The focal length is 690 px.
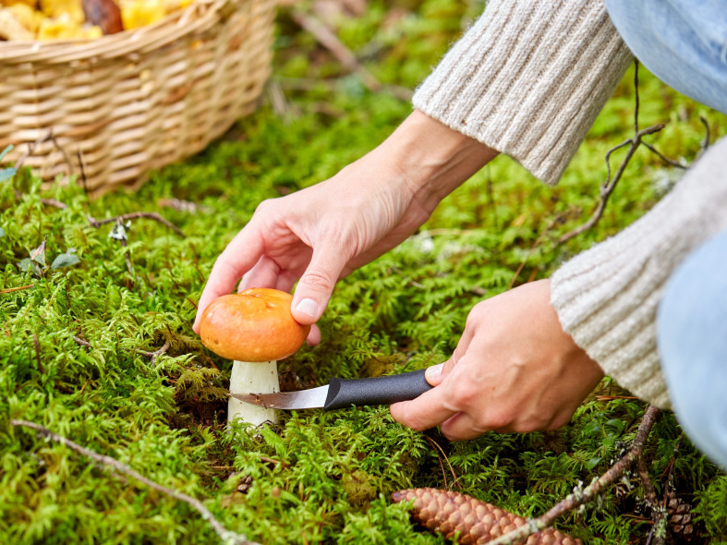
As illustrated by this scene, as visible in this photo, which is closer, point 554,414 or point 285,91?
point 554,414

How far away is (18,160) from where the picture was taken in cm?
285

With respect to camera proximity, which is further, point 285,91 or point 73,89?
point 285,91

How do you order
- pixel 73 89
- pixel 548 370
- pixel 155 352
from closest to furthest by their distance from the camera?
pixel 548 370 → pixel 155 352 → pixel 73 89

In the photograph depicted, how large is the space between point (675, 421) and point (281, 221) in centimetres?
134

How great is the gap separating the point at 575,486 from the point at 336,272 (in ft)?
2.95

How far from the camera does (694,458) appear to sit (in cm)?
196

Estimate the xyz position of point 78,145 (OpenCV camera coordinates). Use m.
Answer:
(-1.22, -0.54, 2.96)

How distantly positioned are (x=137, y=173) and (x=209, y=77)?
60 cm

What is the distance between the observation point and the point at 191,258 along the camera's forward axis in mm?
2612

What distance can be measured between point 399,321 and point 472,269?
48cm

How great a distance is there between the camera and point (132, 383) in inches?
75.0

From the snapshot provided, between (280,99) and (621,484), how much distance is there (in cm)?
316

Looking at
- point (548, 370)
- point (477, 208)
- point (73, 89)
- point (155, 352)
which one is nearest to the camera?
point (548, 370)

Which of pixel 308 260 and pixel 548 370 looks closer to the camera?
pixel 548 370

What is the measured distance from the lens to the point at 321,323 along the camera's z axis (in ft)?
7.98

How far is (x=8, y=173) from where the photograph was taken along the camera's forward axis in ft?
8.14

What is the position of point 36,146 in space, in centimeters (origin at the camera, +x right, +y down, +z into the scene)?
(-135, -52, 286)

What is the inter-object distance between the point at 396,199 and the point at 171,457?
1.06m

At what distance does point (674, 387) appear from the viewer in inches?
49.5

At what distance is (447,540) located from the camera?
5.85 feet

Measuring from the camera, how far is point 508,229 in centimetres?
319

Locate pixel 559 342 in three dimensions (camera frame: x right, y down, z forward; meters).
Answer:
(0.45, 0.16, 1.61)
